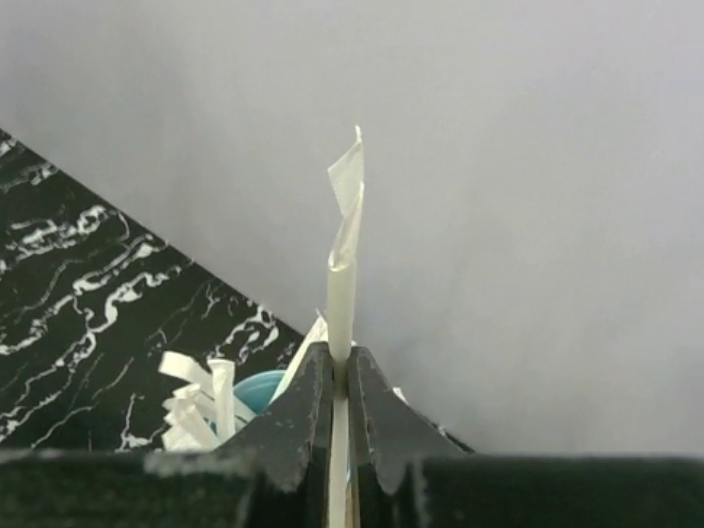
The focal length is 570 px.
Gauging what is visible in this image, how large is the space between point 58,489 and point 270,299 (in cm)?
57.8

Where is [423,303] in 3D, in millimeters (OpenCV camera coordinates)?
(59, 33, 472)

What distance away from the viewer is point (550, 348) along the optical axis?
422 millimetres

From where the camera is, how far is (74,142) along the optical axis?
2.049 ft

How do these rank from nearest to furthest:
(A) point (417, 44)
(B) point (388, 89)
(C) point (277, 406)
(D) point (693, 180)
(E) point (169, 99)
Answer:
(C) point (277, 406)
(D) point (693, 180)
(A) point (417, 44)
(B) point (388, 89)
(E) point (169, 99)

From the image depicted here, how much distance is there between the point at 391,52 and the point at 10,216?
508 millimetres

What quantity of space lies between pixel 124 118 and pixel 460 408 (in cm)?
42.1

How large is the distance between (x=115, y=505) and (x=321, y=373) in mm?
87

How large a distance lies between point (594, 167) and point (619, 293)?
91mm

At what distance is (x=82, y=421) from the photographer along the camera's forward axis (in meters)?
0.516

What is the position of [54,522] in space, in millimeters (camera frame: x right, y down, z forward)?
(-17, 15, 31)

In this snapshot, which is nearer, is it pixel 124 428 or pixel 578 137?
pixel 578 137

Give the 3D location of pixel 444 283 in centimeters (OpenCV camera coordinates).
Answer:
(7.2, 1.5, 44.1)

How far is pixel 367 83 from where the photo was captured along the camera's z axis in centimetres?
36.2

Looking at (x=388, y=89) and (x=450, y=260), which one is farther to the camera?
(x=450, y=260)

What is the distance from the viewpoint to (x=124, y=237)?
64.7cm

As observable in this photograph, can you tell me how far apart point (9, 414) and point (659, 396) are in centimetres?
54.2

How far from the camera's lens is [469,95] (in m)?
0.328

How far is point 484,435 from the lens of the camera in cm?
55.0

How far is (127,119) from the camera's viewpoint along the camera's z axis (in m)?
0.537

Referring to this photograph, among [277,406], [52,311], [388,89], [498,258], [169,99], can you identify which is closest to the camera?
[277,406]

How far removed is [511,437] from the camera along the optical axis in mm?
525

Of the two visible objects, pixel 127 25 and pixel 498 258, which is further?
pixel 127 25
